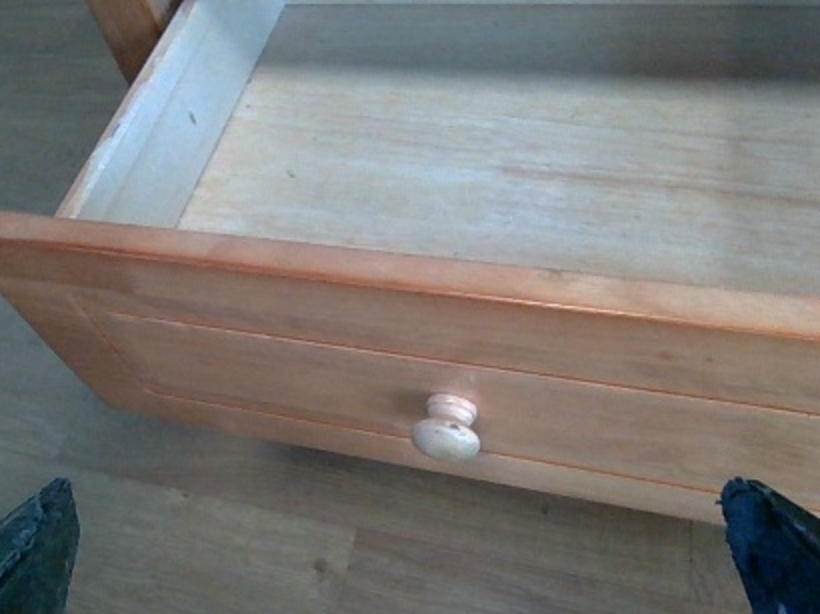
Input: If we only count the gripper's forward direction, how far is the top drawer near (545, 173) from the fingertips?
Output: Looks like 29.7cm.
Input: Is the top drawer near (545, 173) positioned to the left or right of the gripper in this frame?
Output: Right!
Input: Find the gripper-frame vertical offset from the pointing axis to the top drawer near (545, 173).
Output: Move 6.2cm down.
